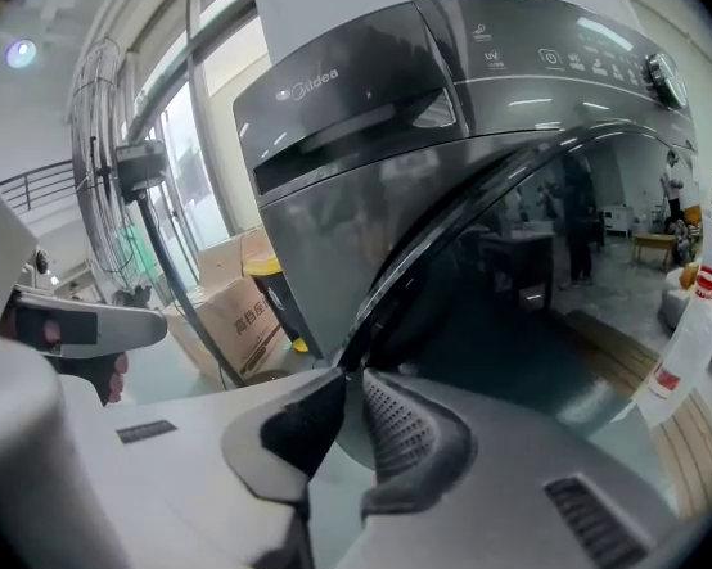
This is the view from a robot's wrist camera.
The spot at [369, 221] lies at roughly 15.2 centimeters from the camera.
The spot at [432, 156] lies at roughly 11.2 centimeters from the camera.
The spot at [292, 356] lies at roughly 112.6 centimeters from the camera.
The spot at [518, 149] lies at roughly 8.7 centimeters from the camera.
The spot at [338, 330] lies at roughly 23.2 centimeters from the camera.
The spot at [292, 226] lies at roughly 18.1 centimeters from the camera.
